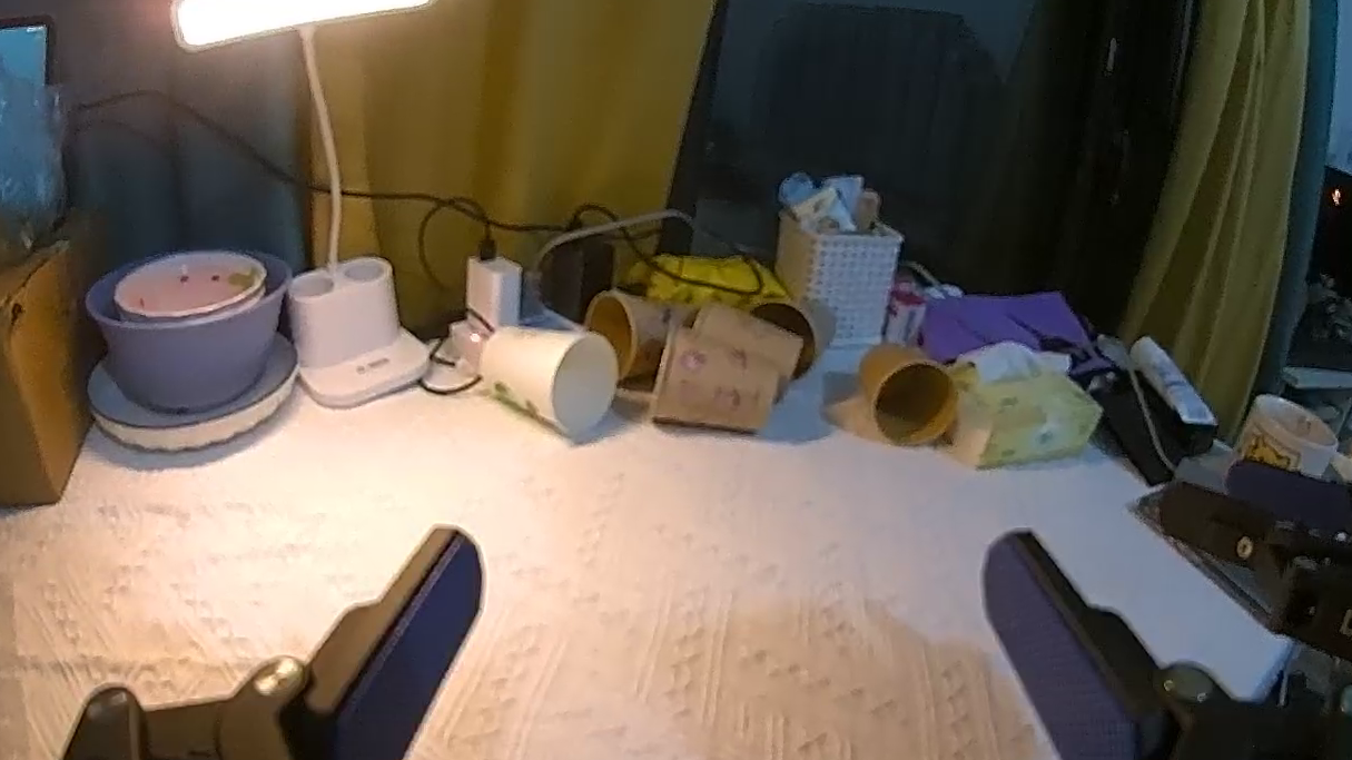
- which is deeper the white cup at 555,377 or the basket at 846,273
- The basket
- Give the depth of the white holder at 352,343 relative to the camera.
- About 477 millimeters
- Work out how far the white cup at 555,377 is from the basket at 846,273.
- About 321 millimeters
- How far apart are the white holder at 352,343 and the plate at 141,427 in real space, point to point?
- About 188 millimeters
